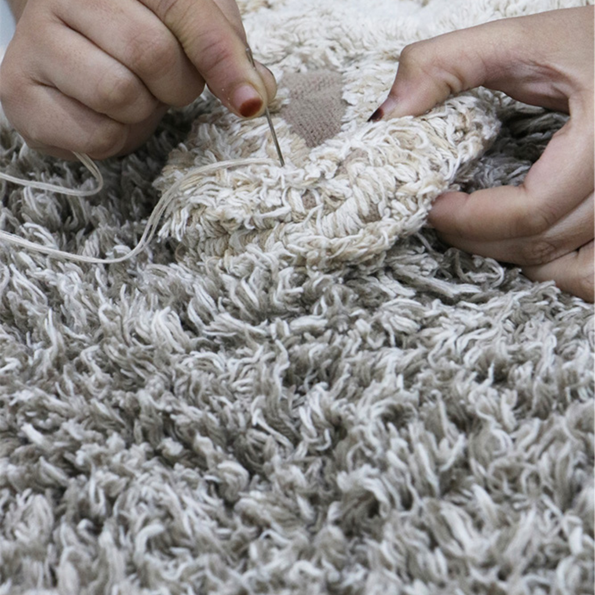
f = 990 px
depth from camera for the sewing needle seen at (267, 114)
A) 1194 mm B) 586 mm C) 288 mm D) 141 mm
C
